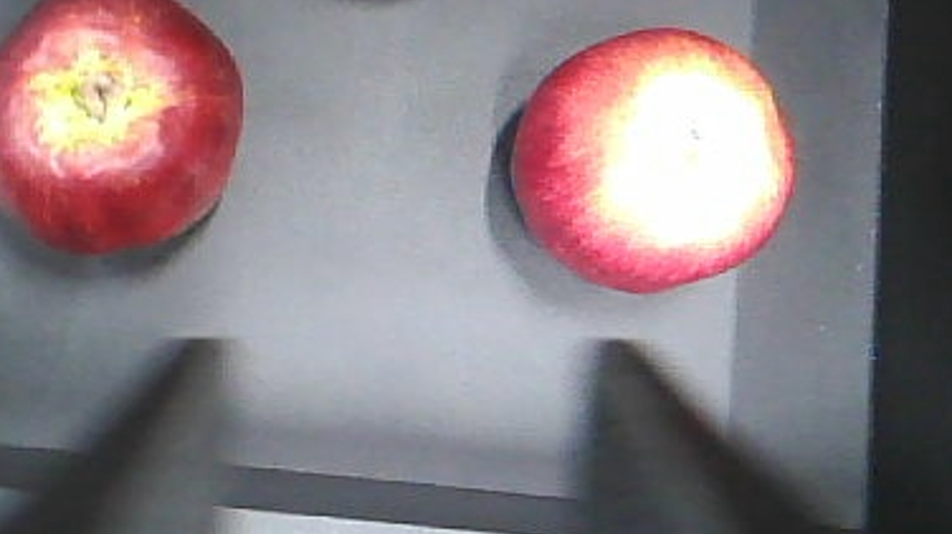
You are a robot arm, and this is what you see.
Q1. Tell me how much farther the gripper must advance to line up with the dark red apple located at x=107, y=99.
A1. 20.2 cm

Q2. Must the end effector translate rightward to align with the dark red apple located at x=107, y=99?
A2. No

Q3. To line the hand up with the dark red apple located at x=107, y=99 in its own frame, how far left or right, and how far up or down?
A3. Left by 7.7 cm, down by 4.0 cm

